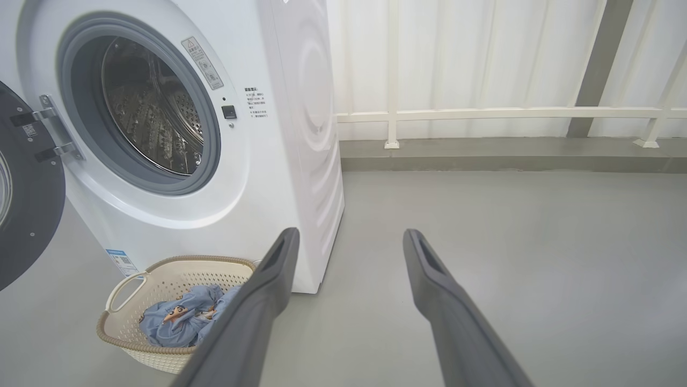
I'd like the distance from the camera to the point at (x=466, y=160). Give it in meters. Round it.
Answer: 1.21 m
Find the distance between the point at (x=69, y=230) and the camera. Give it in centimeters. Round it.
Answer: 110 cm
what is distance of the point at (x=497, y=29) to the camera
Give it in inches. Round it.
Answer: 42 in
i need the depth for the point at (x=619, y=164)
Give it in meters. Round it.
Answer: 1.09 m
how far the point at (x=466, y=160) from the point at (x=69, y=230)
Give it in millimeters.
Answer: 1789 mm
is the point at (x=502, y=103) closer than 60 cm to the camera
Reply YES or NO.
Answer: NO
